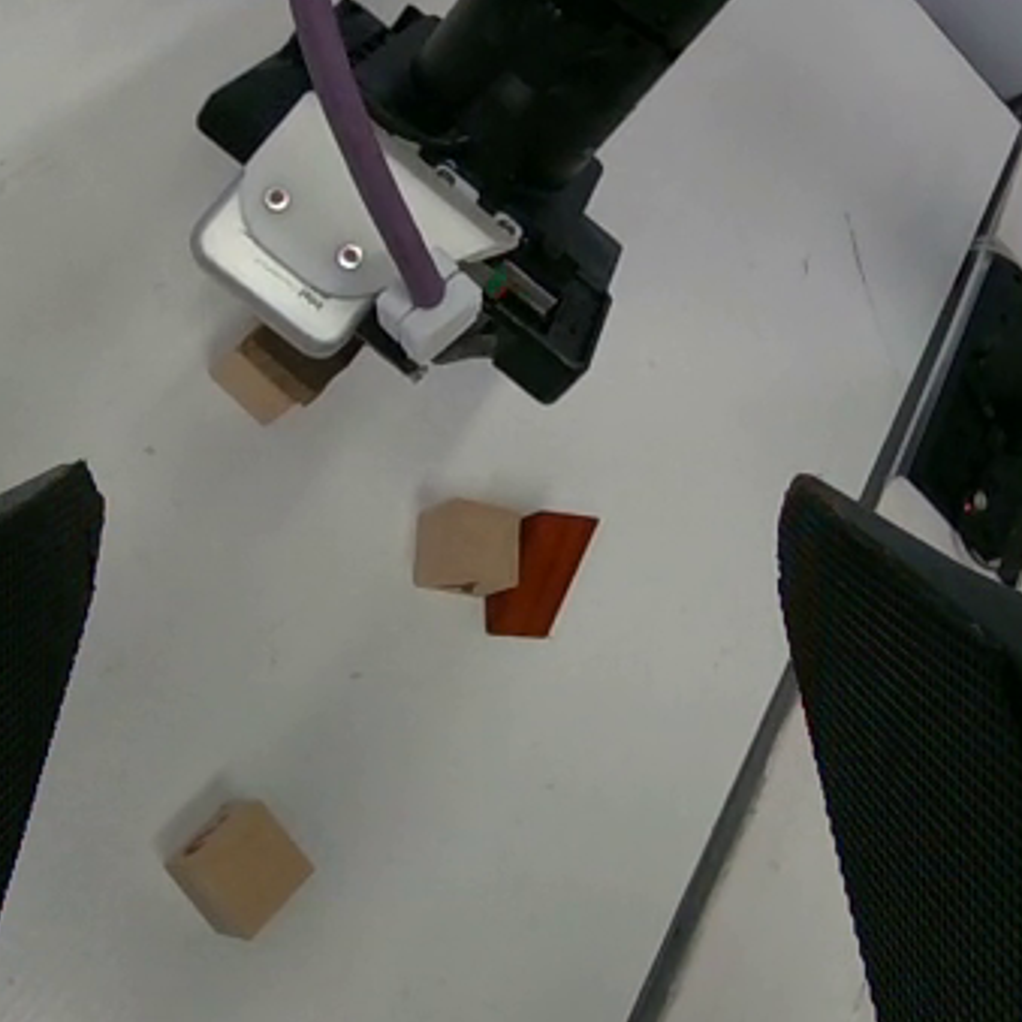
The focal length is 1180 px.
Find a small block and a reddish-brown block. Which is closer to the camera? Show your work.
Small block: pixel (236, 872), depth ≈ 36.9 cm
Reddish-brown block: pixel (526, 610), depth ≈ 47.2 cm
Comparison: 36.9 < 47.2
Closer: small block
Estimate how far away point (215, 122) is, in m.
0.307
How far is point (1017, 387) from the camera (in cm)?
64.8
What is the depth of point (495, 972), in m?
0.429
